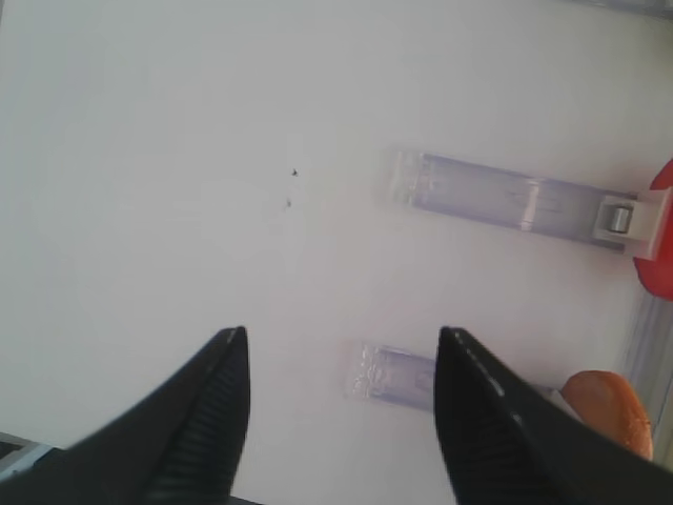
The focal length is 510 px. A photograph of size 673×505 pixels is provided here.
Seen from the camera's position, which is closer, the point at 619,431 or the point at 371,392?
the point at 619,431

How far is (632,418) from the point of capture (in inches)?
9.58

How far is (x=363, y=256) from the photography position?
0.33 m

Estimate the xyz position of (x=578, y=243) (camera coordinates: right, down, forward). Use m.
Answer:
(0.148, 0.009, 0.319)

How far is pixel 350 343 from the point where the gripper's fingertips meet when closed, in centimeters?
22.2

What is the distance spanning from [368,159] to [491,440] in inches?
10.10

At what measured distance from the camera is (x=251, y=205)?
13.24 inches

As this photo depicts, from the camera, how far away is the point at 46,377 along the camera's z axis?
36.1cm

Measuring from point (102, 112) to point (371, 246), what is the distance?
7.76 inches

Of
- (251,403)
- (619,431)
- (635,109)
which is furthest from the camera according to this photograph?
(251,403)

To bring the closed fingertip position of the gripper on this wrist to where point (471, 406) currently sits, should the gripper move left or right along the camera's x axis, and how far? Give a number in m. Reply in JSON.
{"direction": "right", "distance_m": 0.023}

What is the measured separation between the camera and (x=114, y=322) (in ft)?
1.16

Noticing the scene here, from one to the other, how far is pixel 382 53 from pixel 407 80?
23mm

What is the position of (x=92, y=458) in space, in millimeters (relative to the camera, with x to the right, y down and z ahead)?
(-32, 30, 68)

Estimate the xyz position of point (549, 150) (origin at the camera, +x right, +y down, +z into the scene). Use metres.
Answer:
(0.129, -0.048, 0.315)

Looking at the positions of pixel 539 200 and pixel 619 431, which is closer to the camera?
pixel 619 431

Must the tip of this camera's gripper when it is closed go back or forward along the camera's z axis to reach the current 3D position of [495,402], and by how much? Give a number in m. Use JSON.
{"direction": "back", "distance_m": 0.038}

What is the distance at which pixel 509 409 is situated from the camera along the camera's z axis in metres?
0.08

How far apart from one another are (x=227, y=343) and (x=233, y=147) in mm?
246

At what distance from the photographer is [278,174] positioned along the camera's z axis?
1.092 feet

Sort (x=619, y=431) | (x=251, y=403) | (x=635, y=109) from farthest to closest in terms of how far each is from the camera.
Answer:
(x=251, y=403) → (x=635, y=109) → (x=619, y=431)

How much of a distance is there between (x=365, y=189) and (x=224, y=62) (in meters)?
0.12

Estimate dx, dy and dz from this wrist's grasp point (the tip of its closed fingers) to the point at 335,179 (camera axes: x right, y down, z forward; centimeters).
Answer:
(-0.2, -6.0, 20.8)

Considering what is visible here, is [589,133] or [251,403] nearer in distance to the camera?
[589,133]

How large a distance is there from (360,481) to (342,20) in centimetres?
29.8

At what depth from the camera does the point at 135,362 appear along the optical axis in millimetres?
354

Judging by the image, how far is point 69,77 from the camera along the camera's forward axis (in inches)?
13.40
